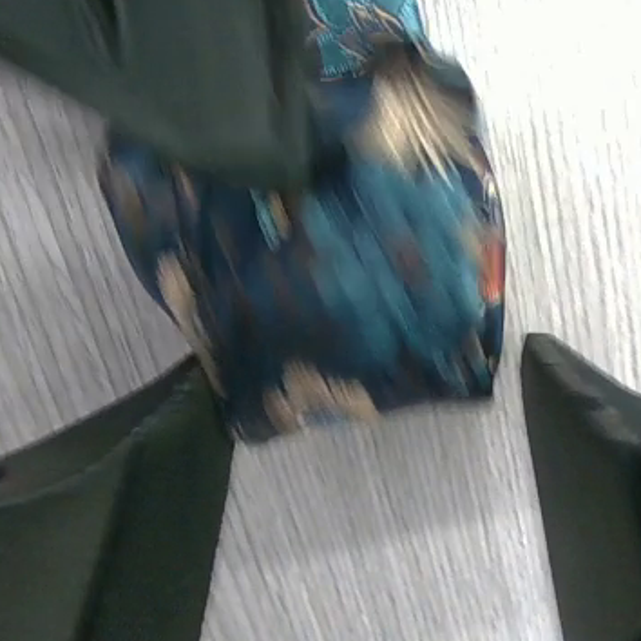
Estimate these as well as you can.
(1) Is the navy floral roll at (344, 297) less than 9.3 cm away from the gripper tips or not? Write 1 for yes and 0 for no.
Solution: 1
